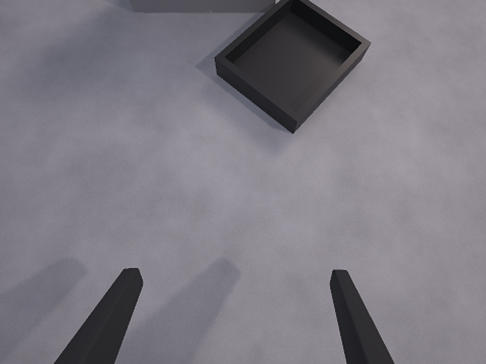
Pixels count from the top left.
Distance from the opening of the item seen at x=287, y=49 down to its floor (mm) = 13
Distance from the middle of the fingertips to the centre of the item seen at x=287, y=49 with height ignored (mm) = 159
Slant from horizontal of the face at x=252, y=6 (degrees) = 90
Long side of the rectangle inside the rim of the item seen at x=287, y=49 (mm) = 80
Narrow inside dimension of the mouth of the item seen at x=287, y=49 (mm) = 66
